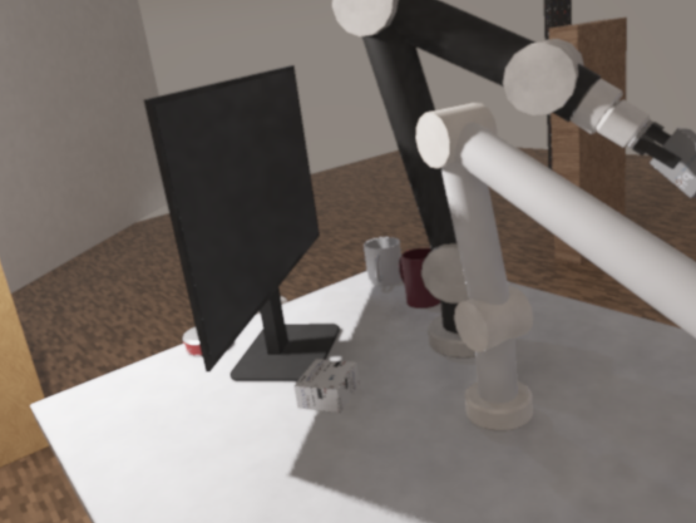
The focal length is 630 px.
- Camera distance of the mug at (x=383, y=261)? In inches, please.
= 57.3
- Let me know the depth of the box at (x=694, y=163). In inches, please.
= 35.0
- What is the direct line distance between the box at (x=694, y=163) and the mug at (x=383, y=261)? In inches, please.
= 27.9
